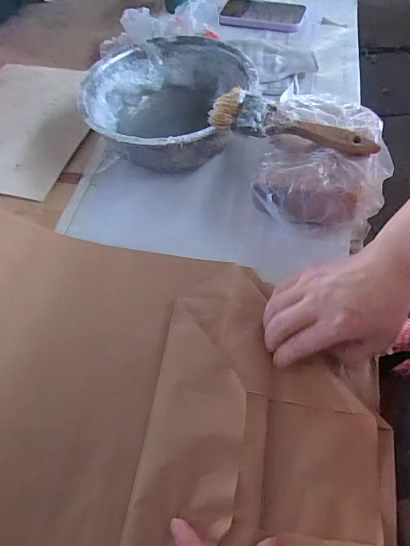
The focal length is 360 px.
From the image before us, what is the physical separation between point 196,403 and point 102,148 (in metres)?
0.374

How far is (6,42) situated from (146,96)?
1.283 feet

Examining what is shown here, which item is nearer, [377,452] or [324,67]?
[377,452]

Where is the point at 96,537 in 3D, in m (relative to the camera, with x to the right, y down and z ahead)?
(-0.080, 0.196, 0.266)

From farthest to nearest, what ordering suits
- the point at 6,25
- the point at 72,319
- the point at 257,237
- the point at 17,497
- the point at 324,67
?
1. the point at 6,25
2. the point at 324,67
3. the point at 257,237
4. the point at 72,319
5. the point at 17,497

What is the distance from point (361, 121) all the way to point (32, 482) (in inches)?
18.55

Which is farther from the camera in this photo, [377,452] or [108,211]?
[108,211]

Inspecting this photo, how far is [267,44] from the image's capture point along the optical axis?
57.7 centimetres

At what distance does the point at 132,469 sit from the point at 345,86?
1.899 ft

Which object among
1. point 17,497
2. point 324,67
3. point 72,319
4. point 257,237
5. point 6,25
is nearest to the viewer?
point 17,497

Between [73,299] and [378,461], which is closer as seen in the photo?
[378,461]

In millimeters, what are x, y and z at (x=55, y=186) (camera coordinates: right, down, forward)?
(-199, -115, 480)

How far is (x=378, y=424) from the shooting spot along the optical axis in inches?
11.45

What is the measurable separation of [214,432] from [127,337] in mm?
124

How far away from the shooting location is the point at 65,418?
0.311m

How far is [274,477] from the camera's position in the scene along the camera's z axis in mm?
286

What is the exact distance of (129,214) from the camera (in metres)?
0.449

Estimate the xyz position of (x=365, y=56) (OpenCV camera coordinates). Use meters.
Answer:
(0.797, -1.075, 1.788)

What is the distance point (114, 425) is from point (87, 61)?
0.648m

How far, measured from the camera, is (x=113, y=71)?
0.502 meters

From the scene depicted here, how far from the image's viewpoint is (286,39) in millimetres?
615

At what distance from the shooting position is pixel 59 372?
1.092 ft

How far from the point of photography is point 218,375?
0.314 meters
